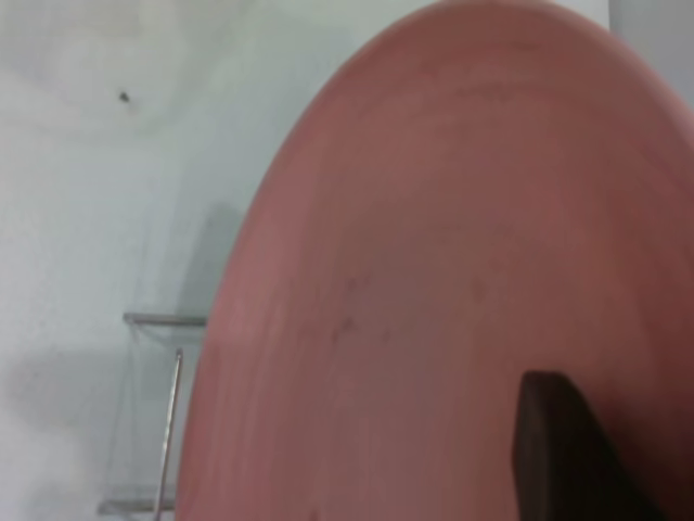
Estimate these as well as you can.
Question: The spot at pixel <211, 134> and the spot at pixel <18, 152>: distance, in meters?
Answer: ~0.091 meters

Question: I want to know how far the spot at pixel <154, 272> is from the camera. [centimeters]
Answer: Approximately 32.5 centimeters.

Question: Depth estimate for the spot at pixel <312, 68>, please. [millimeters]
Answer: Depth: 373 millimeters.

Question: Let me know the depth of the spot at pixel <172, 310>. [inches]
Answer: Approximately 12.9 inches.

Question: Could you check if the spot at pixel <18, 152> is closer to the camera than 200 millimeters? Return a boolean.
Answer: false

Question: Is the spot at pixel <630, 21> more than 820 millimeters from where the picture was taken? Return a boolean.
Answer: false

